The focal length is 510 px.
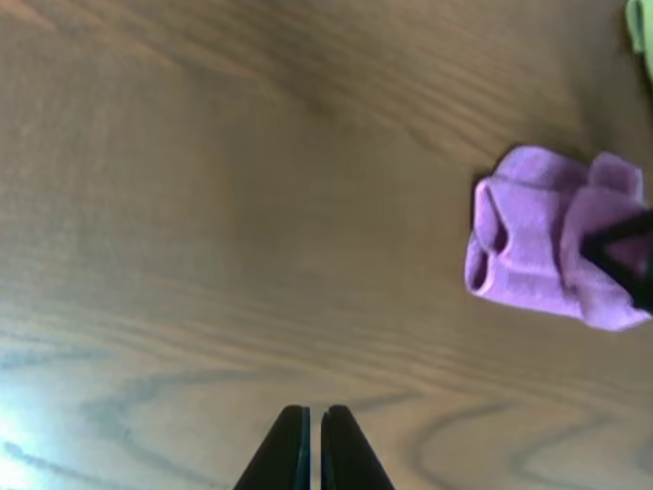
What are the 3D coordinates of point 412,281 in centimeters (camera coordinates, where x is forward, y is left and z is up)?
(37.4, -6.3, -2.6)

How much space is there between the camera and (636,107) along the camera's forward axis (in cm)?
47.7

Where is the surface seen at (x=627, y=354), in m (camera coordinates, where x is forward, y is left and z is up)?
(0.451, -0.265, -0.097)

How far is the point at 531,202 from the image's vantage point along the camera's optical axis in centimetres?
41.4

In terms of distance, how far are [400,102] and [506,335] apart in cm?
19.9

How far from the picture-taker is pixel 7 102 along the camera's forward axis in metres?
0.282

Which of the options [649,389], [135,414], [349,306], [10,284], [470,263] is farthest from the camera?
[649,389]

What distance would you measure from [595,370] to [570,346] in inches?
1.37

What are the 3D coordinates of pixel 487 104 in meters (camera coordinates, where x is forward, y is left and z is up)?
(0.412, -0.129, 0.113)

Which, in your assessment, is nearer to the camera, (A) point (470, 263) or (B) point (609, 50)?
(A) point (470, 263)

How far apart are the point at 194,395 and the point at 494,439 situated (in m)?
0.232

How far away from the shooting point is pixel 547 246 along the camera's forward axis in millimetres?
414

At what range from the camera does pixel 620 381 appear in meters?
0.446

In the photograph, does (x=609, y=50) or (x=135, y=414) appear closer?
(x=135, y=414)

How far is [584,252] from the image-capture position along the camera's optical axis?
1.177ft

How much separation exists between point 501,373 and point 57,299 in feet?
1.048

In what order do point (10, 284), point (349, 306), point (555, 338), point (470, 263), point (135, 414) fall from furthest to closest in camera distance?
point (555, 338) → point (470, 263) → point (349, 306) → point (135, 414) → point (10, 284)

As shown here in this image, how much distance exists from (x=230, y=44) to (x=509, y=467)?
37.3cm

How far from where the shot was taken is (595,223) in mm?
372

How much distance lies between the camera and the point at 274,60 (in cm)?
34.6

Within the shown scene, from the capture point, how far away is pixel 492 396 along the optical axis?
39.4 cm

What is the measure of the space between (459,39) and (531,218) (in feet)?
0.502

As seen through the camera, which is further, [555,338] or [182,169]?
[555,338]
